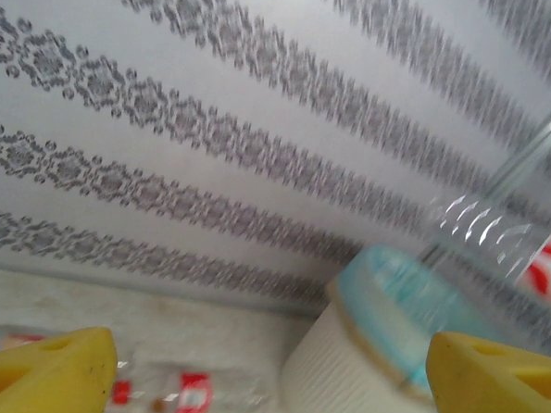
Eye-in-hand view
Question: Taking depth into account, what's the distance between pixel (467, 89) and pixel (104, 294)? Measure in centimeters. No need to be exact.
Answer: 75 cm

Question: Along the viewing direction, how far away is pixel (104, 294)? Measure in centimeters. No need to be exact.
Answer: 62 cm

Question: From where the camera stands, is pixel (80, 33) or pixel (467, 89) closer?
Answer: pixel (80, 33)

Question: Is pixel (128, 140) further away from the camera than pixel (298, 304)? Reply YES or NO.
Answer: NO

